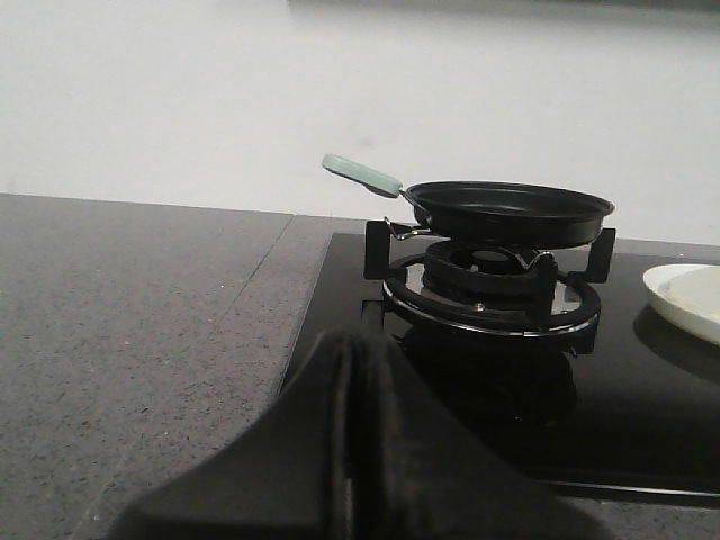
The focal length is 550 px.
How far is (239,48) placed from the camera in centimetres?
69.4

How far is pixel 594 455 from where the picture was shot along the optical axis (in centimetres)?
27.5

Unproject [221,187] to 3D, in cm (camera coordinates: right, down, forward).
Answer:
(-19.0, -7.8, 75.0)

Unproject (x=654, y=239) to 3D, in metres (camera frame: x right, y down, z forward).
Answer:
(0.396, -0.008, 0.750)

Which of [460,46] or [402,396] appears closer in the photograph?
[402,396]

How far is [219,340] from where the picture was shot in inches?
14.96

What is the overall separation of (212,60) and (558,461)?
615 millimetres

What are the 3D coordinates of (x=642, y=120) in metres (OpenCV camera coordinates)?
(0.357, -0.157, 0.704)

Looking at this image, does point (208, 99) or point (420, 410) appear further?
point (208, 99)

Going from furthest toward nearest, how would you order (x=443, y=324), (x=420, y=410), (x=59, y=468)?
1. (x=443, y=324)
2. (x=59, y=468)
3. (x=420, y=410)

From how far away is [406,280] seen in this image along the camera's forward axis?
18.39 inches

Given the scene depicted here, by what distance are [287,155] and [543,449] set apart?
1.776 ft

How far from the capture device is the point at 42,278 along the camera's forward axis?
47.5 centimetres

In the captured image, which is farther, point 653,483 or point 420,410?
point 653,483

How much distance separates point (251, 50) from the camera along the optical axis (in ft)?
2.275

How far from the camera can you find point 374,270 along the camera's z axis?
0.463m

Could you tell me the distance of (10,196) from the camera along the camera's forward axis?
0.754 metres

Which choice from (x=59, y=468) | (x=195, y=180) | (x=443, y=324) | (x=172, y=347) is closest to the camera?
(x=59, y=468)

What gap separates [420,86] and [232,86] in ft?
0.786

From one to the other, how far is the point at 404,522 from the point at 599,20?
738mm

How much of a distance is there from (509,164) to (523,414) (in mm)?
479

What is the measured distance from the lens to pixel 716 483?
26.0cm

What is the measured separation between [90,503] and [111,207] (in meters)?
0.569
